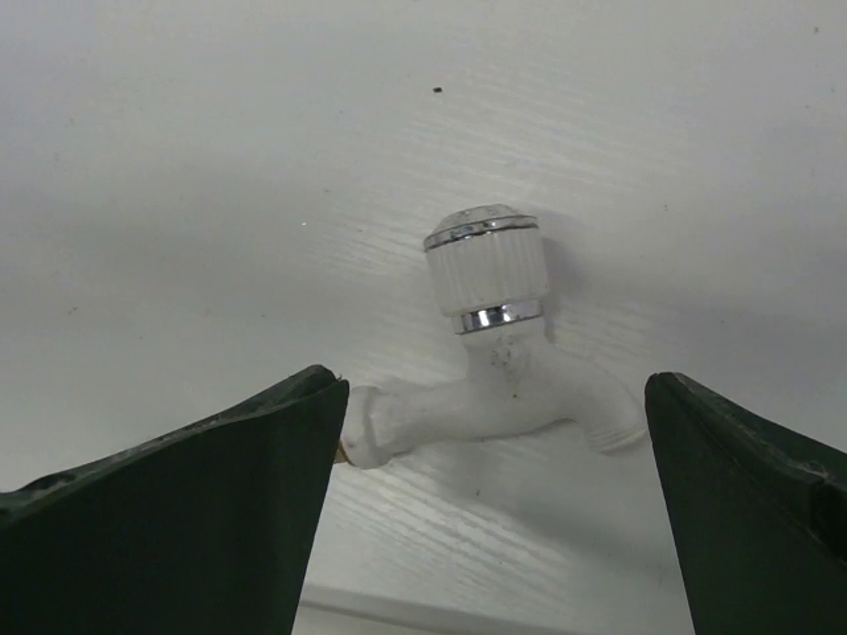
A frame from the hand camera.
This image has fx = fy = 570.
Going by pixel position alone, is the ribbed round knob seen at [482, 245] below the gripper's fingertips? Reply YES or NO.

NO

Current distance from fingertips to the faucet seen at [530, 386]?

approx 3.5 centimetres

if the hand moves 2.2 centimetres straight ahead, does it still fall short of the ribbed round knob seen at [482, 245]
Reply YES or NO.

YES

